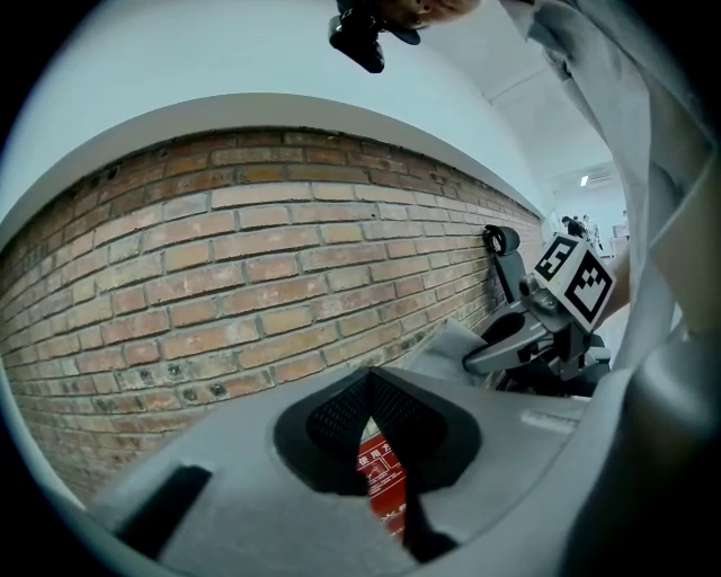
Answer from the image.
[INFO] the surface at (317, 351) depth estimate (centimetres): 38.5
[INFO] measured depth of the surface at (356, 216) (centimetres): 44.2
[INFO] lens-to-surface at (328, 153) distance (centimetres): 40.5
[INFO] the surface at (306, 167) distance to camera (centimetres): 38.0
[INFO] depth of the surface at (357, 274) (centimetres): 43.8
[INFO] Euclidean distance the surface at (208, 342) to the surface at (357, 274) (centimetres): 37.9
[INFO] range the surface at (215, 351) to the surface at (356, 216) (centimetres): 46.7
